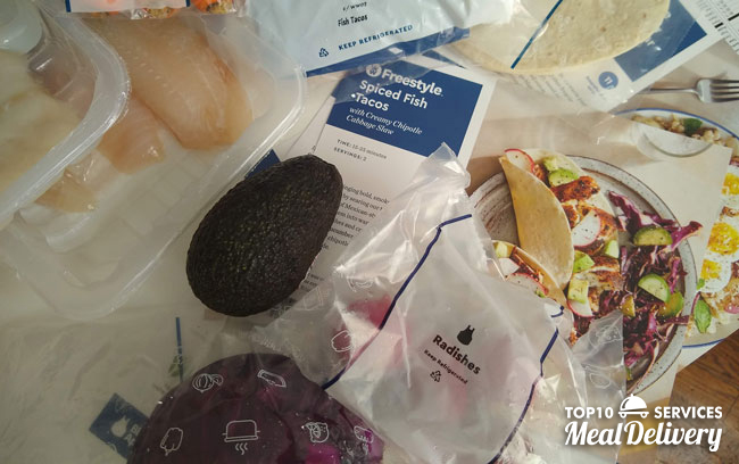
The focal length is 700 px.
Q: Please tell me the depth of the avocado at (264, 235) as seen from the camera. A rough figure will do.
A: Estimated at 0.37 m.
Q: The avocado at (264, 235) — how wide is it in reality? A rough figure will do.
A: Something like 0.06 m.
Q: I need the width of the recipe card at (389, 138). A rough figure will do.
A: Just about 0.10 m.
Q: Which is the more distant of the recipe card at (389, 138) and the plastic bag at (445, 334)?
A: The recipe card, by depth.
